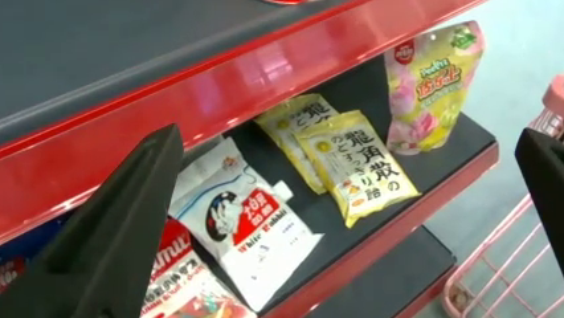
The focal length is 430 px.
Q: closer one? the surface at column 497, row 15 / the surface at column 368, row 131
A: the surface at column 368, row 131
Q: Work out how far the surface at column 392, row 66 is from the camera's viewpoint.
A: 0.620 meters
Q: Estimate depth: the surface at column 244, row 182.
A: 0.641 meters
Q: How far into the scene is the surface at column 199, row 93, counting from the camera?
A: 0.242 meters
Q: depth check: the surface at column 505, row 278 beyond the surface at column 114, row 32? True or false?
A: true
